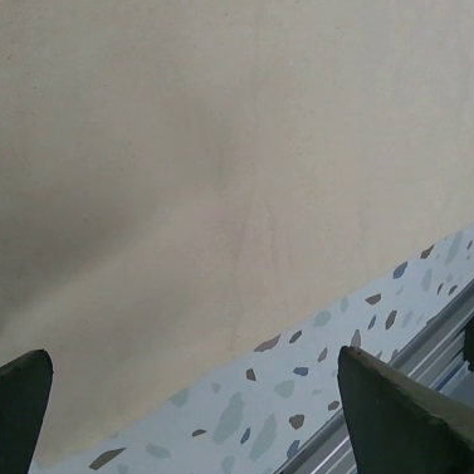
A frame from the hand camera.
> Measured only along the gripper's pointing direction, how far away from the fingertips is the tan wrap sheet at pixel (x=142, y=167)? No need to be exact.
7 centimetres
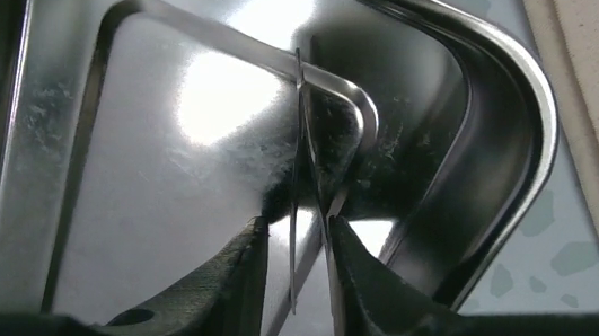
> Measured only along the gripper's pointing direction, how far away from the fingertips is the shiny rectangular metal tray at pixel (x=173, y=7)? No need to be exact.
4 centimetres
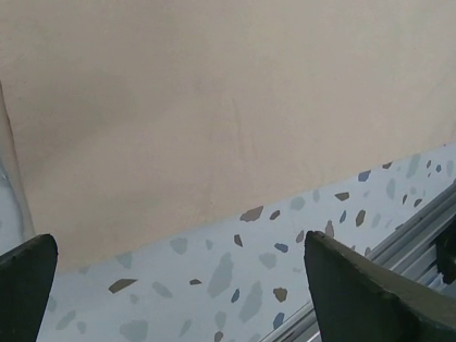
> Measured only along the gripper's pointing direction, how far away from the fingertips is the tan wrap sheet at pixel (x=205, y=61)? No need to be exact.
13 centimetres
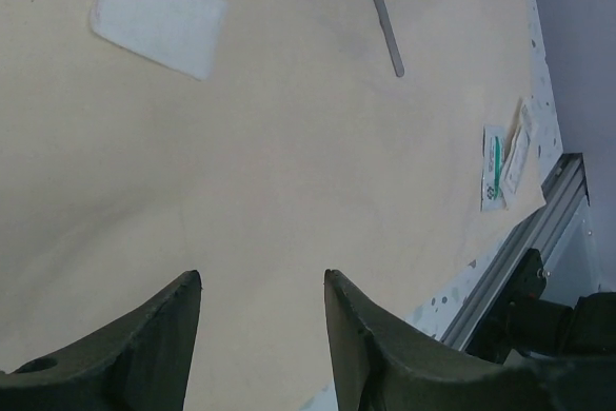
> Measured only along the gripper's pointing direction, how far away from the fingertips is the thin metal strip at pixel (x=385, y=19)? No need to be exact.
25 centimetres
